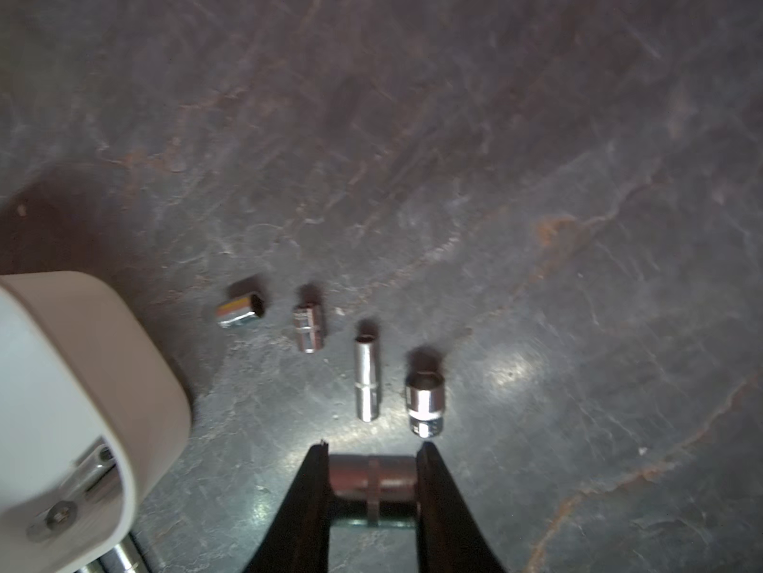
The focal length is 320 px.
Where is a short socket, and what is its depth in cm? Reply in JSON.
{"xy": [425, 398], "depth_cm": 18.1}
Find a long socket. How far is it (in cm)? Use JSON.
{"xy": [365, 344], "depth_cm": 19.0}
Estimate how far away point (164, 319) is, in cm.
22.2
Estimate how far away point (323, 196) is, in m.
0.192
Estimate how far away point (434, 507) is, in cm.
6.9
